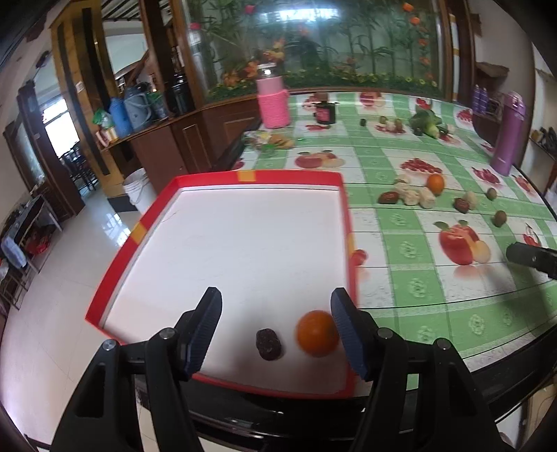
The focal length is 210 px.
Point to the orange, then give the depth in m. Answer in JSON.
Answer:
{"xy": [318, 332], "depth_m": 0.134}

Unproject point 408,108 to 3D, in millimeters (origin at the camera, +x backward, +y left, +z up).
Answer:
(-521, -439, 421)

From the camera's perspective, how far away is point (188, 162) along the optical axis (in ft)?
4.673

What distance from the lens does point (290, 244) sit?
0.231 m

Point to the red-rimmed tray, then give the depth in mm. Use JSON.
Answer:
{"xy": [222, 181], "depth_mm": 314}

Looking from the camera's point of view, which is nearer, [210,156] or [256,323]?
[256,323]

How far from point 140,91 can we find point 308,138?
146.5 cm

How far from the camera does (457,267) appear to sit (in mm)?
175

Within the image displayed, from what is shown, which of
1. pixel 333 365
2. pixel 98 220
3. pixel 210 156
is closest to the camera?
pixel 333 365

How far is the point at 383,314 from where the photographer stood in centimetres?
16.5

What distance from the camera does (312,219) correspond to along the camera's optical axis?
0.255m

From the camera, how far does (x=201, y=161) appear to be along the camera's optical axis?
1477mm

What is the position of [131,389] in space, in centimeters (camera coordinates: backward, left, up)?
(-5.1, 5.5, -5.9)

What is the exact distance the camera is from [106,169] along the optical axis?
1523 millimetres

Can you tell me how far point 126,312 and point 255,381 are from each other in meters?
0.159

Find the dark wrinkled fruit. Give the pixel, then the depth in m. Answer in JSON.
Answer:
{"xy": [268, 344], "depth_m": 0.148}

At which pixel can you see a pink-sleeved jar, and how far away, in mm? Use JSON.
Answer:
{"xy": [273, 103], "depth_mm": 477}

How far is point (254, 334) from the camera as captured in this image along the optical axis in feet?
0.542

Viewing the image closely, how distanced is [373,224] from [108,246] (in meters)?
2.109

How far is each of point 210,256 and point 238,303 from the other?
6.9 cm

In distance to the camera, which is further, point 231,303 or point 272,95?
point 272,95
